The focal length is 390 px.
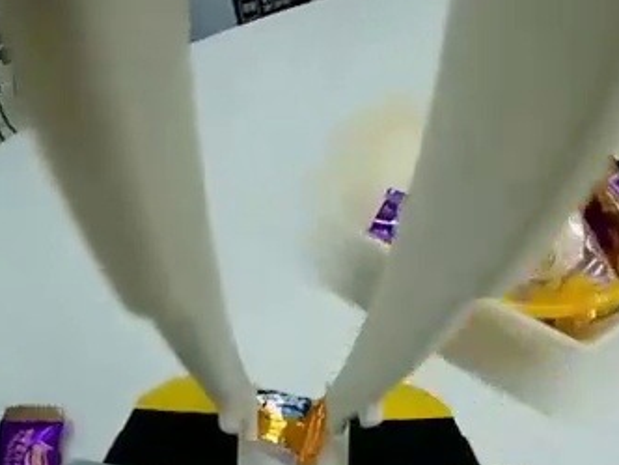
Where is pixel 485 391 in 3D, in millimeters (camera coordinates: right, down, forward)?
(67, 61, 130)

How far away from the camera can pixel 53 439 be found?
11.7cm

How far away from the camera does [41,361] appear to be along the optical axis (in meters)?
0.16

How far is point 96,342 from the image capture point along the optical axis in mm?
166

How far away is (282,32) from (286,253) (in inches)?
18.28

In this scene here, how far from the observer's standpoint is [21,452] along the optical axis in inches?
4.17

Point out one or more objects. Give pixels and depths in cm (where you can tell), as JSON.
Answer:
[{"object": "purple packet", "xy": [27, 452], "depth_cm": 10.6}, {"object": "small gold-wrapped candy", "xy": [288, 424]}, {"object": "container", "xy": [545, 357], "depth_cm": 13.4}]

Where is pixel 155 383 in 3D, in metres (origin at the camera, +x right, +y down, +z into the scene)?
(-0.063, 0.065, 0.149)

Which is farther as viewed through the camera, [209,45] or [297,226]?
[209,45]

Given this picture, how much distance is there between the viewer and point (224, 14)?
1.83 m

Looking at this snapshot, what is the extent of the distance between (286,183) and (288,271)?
0.236 ft

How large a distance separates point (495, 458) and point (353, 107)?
275mm

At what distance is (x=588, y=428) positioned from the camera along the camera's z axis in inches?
4.20

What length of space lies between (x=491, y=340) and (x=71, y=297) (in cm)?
21.0

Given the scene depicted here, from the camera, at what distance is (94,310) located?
0.18m

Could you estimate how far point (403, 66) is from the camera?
377 millimetres

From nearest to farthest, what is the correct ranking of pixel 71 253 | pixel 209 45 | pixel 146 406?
pixel 146 406, pixel 71 253, pixel 209 45

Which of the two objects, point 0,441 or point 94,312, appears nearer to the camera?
point 0,441
